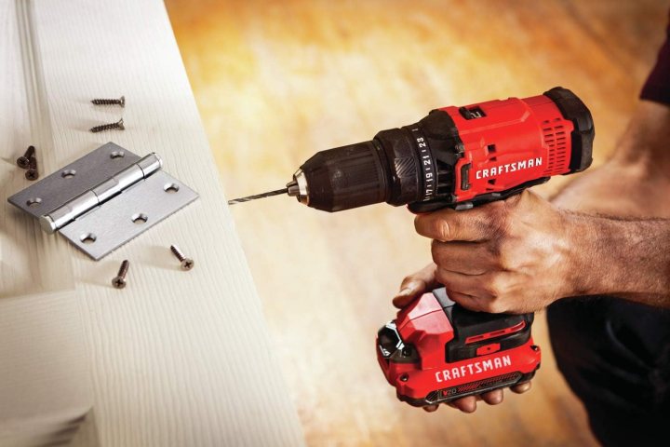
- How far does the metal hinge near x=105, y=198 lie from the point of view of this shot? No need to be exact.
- ~623 mm
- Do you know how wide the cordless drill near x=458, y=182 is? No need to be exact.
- ~221 mm
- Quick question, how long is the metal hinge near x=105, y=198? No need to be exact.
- ~109 mm
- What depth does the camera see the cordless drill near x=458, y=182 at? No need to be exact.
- ~754 mm
